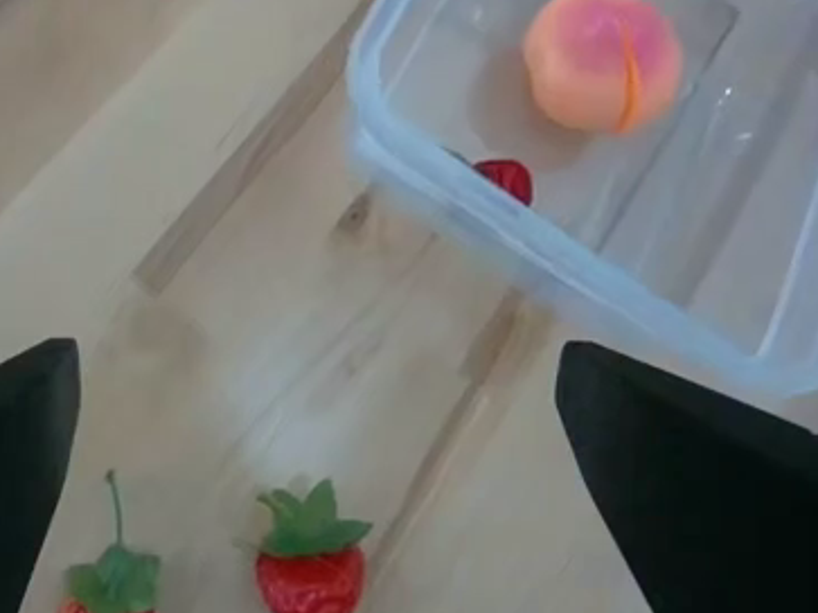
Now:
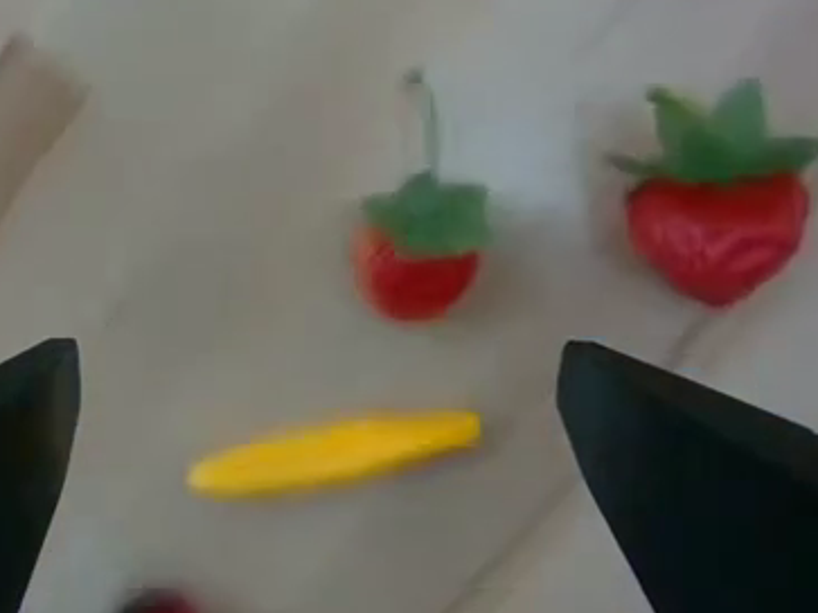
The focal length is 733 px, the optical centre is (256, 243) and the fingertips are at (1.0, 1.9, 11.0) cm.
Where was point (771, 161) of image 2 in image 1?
[335, 540]
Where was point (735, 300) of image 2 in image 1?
out of view
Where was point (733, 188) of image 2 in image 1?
[314, 559]
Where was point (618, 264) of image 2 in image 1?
[256, 609]
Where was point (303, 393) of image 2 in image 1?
out of view
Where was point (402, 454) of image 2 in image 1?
out of view
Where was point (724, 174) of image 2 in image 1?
[306, 551]
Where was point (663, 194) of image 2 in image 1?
[273, 563]
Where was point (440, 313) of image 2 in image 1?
out of view
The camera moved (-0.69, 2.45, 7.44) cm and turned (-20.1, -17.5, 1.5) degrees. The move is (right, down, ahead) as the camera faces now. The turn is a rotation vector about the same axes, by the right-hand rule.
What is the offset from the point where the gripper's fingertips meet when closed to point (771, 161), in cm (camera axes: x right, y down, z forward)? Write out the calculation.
Match in image 1: (335, 540)
Lens distortion: small
Corrected for the turn = (335, 540) rotated by (20.1, 17.5, -1.5) degrees = (568, 273)
Disparity in x = 568 − 771 = -203 px
Pixels from centre = 568 − 256 = 312 px
Depth = (focal length × move right − pixels from centre × move ahead) / disparity = (733 × (-0.69) − 312 × 7.44) / (-203) = (-505.77 − 2321.28) / (-203) = -2827.05 / (-203) = 13.9 cm
Right of the camera = (x − centre x) × depth / focal length = (771 − 256) × 13.9 / 733 = 9.8 cm
Down from the camera = (y − centre y) × depth / focal length = (161 − 243) × 13.9 / 733 = -1.6 cm
Offset = (right, down, depth) − fingertips = (9.8, -1.6, 13.9) − (1.0, 1.9, 11.0) = (8.8, -3.5, 2.9) cm
Between the fingers? no
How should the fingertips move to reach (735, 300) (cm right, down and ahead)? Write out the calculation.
Match in image 1: out of view, so can't triangulate
Depth by eye ≈ 14.6 cm
Right of the camera ≈ 9.7 cm
Down from the camera ≈ 1.1 cm
Offset = (right, down, depth) − fingertips = (9.7, 1.1, 14.6) − (1.0, 1.9, 11.0) = (8.7, -0.8, 3.6) cm
Between the fingers? no
